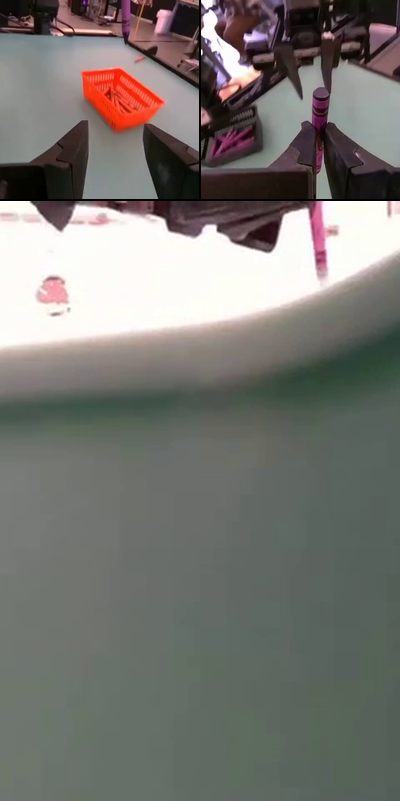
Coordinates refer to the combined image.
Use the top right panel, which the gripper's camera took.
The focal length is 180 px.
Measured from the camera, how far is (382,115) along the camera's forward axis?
1.245 ft

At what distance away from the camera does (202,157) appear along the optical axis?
40.5 centimetres

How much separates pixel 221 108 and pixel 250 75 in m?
0.168

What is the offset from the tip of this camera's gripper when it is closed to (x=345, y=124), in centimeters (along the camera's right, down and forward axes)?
(8.8, 3.5, 28.6)

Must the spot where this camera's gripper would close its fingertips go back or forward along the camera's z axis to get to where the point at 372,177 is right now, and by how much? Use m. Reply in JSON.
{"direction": "back", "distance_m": 0.067}

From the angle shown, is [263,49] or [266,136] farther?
[266,136]

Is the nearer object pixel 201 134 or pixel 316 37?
pixel 316 37

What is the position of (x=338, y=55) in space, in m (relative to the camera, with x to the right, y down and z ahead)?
(0.060, -0.068, 0.278)

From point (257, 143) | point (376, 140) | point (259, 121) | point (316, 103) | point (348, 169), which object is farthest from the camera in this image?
point (259, 121)

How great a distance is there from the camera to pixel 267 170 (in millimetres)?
36

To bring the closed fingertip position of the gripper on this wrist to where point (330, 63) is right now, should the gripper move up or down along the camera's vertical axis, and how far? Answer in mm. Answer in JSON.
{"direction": "up", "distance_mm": 76}

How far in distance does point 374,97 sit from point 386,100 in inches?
1.13

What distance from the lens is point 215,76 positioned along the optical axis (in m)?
0.453

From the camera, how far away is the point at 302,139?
0.081 m

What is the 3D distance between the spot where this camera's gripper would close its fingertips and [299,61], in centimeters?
19.7

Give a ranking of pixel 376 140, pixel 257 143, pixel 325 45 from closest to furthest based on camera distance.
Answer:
pixel 325 45, pixel 376 140, pixel 257 143

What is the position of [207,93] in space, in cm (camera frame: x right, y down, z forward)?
(-23.1, -1.4, 44.5)

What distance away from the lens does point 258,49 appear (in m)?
0.284

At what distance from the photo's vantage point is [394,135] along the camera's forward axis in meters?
0.340

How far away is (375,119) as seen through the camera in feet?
1.240

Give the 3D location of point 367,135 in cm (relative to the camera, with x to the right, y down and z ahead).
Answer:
(13.6, 7.3, 35.9)

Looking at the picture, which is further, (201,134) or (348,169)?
(201,134)

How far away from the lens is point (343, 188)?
0.064 m

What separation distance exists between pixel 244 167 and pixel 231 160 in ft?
0.128

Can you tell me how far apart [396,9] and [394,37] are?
383 mm

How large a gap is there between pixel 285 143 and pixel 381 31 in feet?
8.404

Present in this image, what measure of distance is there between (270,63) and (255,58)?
24 mm
